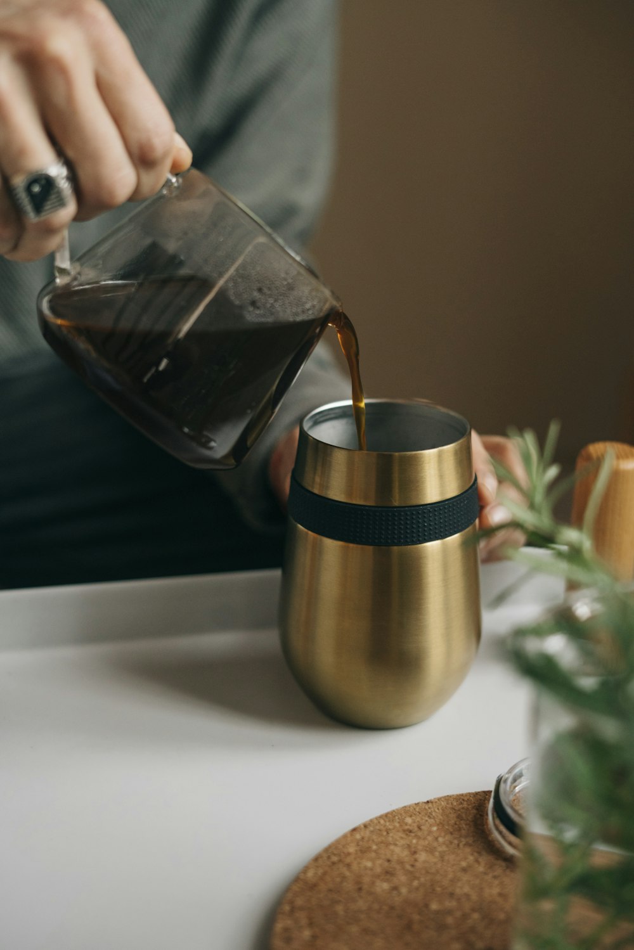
If I set the black silicone band on cup beside the gold metal tumbler, which one is bigger? gold metal tumbler
What's the spatial distance between the black silicone band on cup at (381, 518) and the gold metal tumbler at (380, 563) (m)? Just the number. 0.018
gripper aperture needed for the gold metal tumbler (m)? Just the number. 0.075
How broad is the silver ring with black stone (m)? Just the number. 0.024
How wide is the glass carafe, for grasping purposes (m)? Just the number. 0.093
